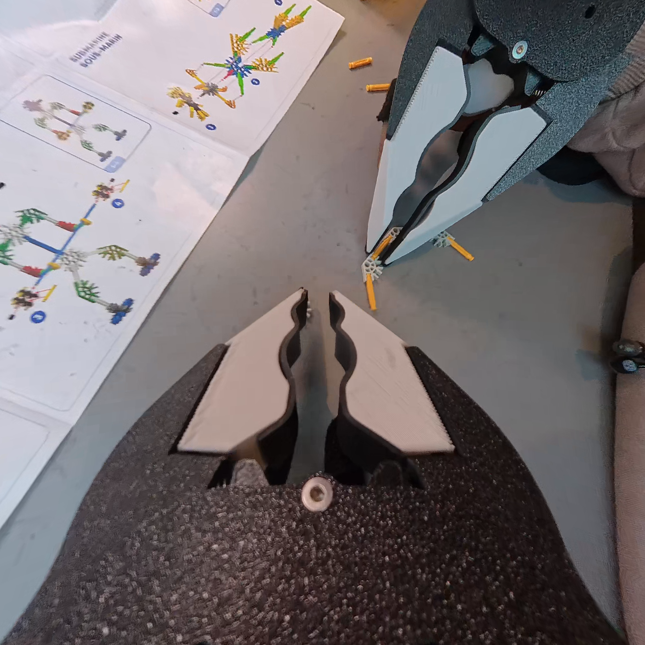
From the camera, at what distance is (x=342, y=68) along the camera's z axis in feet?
0.781

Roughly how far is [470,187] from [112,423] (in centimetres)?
22.6

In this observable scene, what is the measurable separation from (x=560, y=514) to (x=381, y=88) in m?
0.345

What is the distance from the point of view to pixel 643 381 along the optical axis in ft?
0.576

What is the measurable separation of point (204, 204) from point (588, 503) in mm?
312

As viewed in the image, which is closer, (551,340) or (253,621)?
(253,621)

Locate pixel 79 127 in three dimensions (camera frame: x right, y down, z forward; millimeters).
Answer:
(-156, -125, 174)

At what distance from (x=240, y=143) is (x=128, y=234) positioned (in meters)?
0.101

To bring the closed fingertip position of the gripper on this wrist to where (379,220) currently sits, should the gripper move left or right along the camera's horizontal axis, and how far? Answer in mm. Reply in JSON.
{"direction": "right", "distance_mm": 35}

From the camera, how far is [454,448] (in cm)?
6.4

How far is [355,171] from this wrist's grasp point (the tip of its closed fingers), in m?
0.120

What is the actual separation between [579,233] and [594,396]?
14.3 cm

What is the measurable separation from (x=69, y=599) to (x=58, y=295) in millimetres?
156

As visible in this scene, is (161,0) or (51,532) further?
(161,0)

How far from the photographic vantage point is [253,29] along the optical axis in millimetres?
226

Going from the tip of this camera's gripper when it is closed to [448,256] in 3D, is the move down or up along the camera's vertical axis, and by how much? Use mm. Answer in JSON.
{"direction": "up", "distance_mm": 35}

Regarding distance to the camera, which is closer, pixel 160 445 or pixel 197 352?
pixel 160 445

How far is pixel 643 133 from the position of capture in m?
0.206

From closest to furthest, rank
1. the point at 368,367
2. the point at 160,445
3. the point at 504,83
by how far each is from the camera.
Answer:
the point at 160,445, the point at 368,367, the point at 504,83

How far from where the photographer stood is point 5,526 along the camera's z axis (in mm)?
117

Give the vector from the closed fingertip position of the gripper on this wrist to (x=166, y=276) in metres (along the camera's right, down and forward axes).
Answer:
(-0.092, -0.013, 0.007)

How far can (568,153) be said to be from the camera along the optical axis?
0.242 meters

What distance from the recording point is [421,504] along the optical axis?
5.1cm

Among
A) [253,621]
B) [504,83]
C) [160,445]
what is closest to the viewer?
[253,621]

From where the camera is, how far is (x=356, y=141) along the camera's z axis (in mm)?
219

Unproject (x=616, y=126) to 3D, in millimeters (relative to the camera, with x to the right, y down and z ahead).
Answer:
(227, -151, 209)

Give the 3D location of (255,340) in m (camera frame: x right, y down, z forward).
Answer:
(-0.025, 0.006, 0.099)
